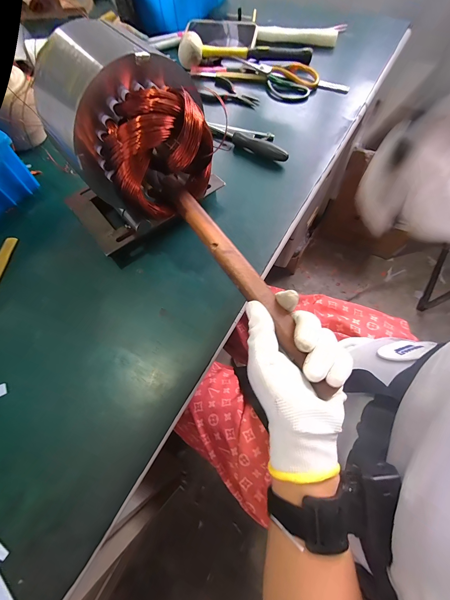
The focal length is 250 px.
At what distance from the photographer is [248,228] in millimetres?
376

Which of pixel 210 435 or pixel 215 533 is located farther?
pixel 215 533

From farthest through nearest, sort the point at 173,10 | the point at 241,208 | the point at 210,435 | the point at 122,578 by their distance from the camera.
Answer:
the point at 122,578 → the point at 173,10 → the point at 210,435 → the point at 241,208

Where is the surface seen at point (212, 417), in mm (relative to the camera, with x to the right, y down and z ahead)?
(-23, 204, 442)

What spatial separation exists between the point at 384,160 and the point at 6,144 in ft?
1.543

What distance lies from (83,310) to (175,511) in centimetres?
84.1

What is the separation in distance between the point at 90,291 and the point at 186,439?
33.8 centimetres

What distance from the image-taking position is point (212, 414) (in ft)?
1.453

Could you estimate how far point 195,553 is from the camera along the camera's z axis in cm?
79.6

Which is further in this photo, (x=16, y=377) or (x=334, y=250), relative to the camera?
(x=334, y=250)

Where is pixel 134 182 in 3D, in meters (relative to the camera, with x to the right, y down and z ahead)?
(-0.087, -0.113, 0.244)

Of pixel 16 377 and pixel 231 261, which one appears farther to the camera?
pixel 16 377

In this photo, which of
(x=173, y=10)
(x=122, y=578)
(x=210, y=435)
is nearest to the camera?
(x=210, y=435)

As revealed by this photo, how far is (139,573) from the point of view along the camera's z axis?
81.0cm

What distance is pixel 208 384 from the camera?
0.485 m

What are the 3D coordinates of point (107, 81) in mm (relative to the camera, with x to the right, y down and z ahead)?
(-102, -189, 219)

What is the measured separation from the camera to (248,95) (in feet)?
1.652

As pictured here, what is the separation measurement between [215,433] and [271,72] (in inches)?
28.15

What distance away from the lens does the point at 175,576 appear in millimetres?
825

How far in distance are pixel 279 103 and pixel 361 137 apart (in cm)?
65.0

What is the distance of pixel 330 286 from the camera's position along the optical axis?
1190 millimetres

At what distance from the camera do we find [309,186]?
41.0cm

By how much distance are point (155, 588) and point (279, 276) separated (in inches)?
47.32
